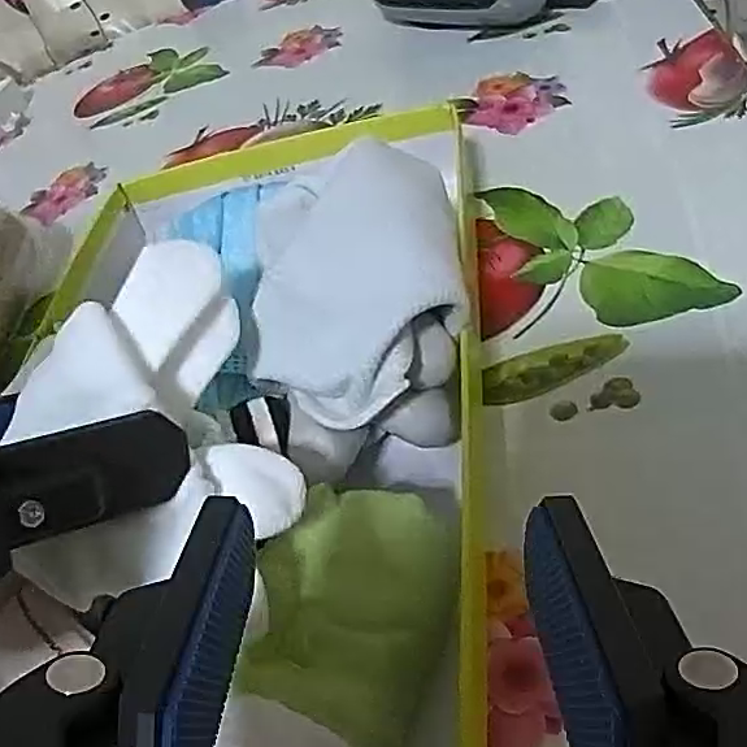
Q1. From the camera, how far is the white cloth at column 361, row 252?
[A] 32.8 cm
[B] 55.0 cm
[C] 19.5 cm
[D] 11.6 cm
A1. [C] 19.5 cm

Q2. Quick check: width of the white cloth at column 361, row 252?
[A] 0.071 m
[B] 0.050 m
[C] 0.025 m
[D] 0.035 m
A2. [B] 0.050 m

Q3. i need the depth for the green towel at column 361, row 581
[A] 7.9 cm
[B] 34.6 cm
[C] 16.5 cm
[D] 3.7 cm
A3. [C] 16.5 cm

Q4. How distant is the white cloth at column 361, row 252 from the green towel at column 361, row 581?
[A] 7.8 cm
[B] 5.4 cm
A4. [A] 7.8 cm

